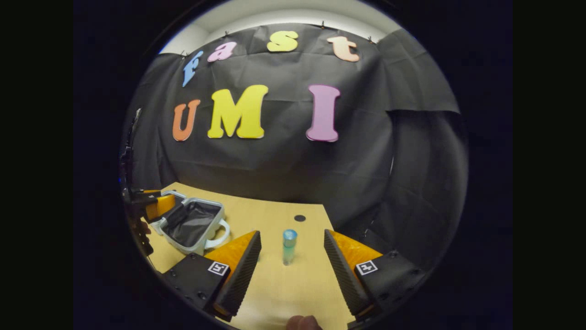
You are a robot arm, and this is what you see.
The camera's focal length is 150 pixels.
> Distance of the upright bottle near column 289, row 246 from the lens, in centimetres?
The camera is 36.7 centimetres from the upright bottle near column 289, row 246.
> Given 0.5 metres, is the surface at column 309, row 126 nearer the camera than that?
nope
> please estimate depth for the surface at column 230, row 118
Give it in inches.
About 29.5 inches.
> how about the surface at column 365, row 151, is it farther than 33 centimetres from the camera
yep
